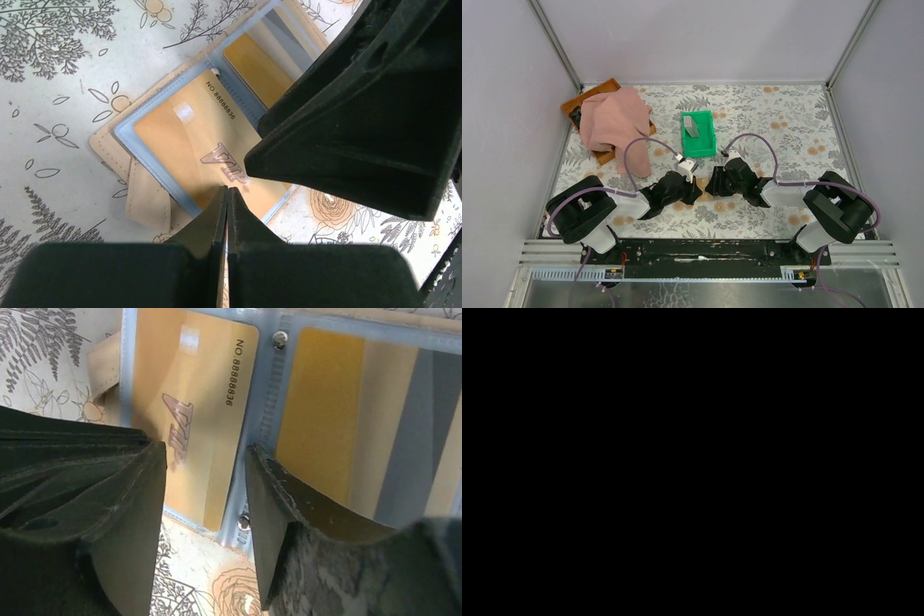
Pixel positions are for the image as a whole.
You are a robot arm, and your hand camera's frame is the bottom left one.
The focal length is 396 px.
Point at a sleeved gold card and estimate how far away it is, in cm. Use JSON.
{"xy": [191, 372], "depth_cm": 15.6}
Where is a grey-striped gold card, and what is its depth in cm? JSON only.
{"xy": [383, 418], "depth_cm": 12.2}
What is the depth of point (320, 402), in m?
0.13
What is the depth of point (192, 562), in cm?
18.1
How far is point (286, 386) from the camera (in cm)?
13.8
